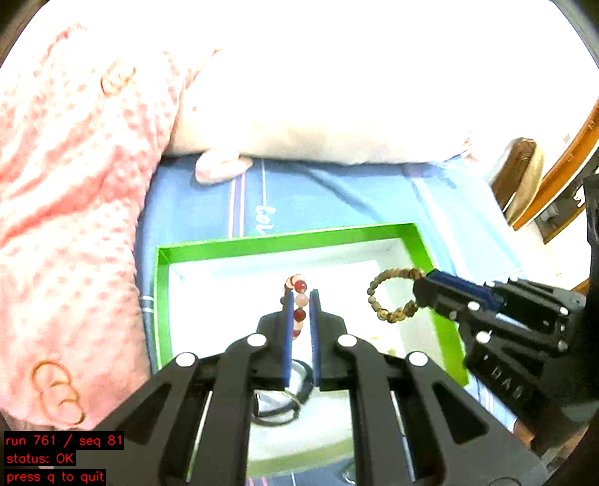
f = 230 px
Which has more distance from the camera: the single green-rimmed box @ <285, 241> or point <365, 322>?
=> point <365, 322>
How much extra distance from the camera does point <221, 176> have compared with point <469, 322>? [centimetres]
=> 21.9 centimetres
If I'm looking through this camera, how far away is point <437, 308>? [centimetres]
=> 11.5 centimetres
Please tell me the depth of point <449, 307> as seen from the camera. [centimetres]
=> 10.5 centimetres
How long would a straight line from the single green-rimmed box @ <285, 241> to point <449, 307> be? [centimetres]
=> 15.1 centimetres
